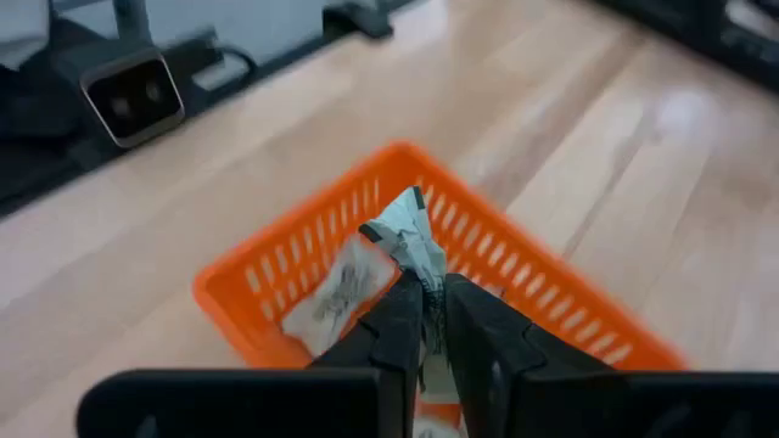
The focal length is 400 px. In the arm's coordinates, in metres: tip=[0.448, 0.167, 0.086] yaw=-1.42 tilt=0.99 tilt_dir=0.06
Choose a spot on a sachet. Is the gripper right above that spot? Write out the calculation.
Sachet: at (402, 237)
Going straight down, the gripper lands at: (385, 376)
Offset right in the image: about -0.008 m (as if seen from straight overhead; perspective puts the point's pixel right of the landing spot)
Offset up in the image: about 0.012 m
Image right, in the arm's axes = (cos(yaw), sin(yaw)) = (cos(-1.42), sin(-1.42)) = (0.150, -0.989)
Image up, in the arm's axes = (-sin(yaw), cos(yaw)) = (0.989, 0.150)
Move = offset right * image right + offset up * image up = -0.008 * (0.150, -0.989) + 0.012 * (0.989, 0.150) = (0.011, 0.010) m
New position = tip + move = (0.448, 0.167) + (0.011, 0.010) = (0.459, 0.177) m
Length of the move = sqrt(0.011^2 + 0.010^2) = 0.015 m
Lined up (within 0.02 m)? 0.015 < 0.02, so yes
